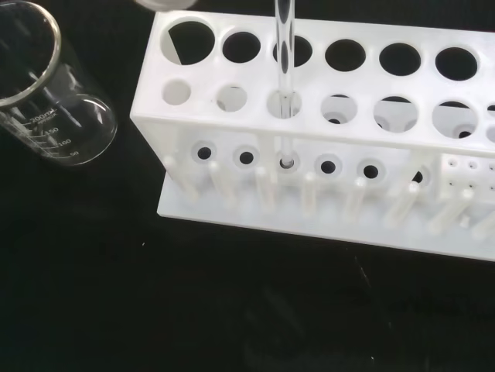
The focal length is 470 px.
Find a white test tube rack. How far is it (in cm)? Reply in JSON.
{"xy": [310, 101], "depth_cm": 24.5}
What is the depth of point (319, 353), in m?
0.29
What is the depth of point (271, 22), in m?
0.26
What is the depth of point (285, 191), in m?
0.32
